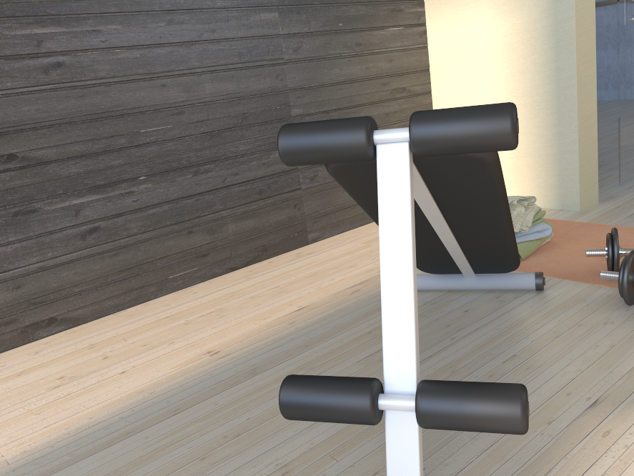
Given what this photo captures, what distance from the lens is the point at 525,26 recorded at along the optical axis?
3.09 meters

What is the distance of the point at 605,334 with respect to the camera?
1.83m

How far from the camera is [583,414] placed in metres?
1.46

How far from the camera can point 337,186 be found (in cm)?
325

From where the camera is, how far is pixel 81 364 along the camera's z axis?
6.90ft

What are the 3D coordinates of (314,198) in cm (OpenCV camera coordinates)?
(-1, -20, 316)

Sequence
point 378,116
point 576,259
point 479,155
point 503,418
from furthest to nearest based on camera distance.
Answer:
point 378,116, point 576,259, point 479,155, point 503,418

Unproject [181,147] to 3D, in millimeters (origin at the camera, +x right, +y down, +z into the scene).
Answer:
(-567, -378, 2652)

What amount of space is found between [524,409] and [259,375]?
0.99 m

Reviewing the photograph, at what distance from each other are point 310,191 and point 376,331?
1.23 meters

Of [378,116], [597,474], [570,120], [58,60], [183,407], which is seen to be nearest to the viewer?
[597,474]

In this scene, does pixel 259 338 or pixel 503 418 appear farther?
pixel 259 338

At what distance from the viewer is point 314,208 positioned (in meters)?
3.16

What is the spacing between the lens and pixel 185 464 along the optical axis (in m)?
1.48

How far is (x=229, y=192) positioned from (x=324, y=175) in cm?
56

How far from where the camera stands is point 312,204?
3.16 metres

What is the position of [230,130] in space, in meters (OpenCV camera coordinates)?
(-0.38, -0.48, 2.80)

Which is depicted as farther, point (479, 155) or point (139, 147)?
point (139, 147)

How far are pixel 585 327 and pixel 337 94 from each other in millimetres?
1770

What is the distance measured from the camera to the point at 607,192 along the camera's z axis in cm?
343

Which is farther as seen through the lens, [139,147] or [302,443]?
[139,147]

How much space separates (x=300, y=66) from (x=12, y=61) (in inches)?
50.4

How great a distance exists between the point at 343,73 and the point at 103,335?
172cm
